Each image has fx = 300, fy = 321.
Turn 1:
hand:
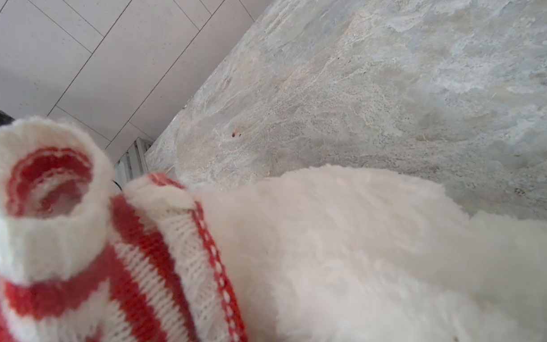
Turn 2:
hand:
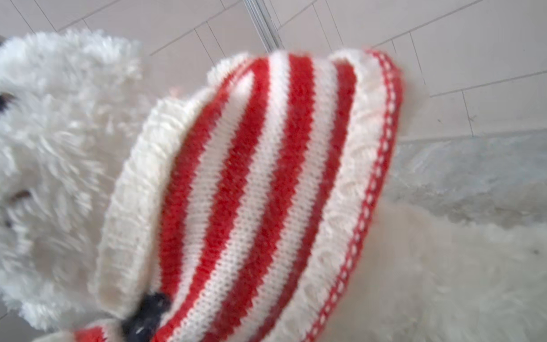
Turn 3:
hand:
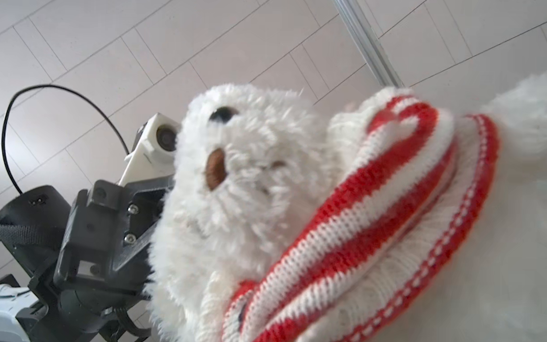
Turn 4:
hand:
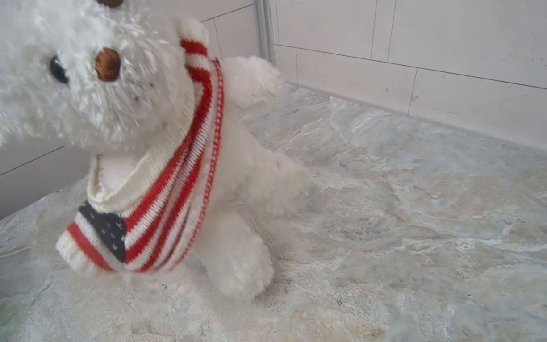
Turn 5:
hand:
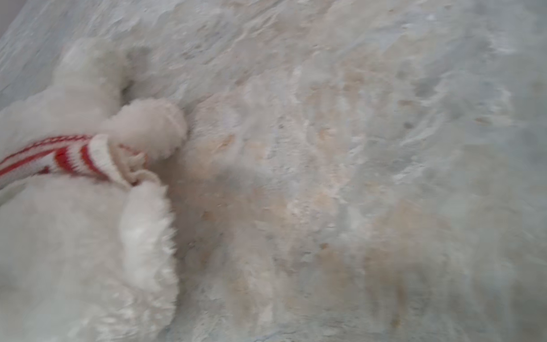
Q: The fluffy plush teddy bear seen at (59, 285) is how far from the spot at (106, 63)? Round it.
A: ~26 cm.
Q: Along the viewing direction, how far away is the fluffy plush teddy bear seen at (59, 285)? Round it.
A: ~13 cm.
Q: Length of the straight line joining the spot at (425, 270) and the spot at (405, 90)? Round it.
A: ~12 cm.
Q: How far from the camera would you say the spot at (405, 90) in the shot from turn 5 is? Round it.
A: ~22 cm.
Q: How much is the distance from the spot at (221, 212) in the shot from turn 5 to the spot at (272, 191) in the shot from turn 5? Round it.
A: ~4 cm.
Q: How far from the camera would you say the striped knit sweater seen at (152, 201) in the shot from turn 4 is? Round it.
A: ~19 cm.
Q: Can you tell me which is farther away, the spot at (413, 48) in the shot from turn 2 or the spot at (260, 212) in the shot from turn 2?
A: The spot at (413, 48) in the shot from turn 2.
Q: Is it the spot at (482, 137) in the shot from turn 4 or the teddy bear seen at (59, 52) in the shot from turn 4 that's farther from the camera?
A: The spot at (482, 137) in the shot from turn 4.
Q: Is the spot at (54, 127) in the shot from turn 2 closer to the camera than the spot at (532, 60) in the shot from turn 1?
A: Yes.
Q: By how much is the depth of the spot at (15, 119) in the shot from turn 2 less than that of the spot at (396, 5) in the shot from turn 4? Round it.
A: 49 cm.
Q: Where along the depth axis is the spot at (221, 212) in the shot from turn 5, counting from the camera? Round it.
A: ~23 cm.
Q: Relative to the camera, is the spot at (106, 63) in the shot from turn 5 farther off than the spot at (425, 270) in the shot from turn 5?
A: Yes.
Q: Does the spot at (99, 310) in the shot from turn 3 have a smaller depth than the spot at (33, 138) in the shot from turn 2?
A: No.
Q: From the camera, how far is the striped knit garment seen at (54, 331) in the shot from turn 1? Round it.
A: ~6 cm.
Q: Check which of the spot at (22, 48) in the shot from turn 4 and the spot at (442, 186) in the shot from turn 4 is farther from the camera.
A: The spot at (442, 186) in the shot from turn 4.
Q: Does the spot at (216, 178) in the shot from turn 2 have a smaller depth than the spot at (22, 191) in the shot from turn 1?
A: No.
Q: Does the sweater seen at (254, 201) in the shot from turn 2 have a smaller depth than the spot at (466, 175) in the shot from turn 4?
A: Yes.
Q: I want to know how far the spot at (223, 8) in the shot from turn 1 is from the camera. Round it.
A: ~64 cm.
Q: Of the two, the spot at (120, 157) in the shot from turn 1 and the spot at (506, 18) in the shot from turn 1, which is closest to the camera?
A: The spot at (506, 18) in the shot from turn 1.
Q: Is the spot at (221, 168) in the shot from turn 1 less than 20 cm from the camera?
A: No.
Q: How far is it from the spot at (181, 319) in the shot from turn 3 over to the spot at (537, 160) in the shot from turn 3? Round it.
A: ~15 cm.
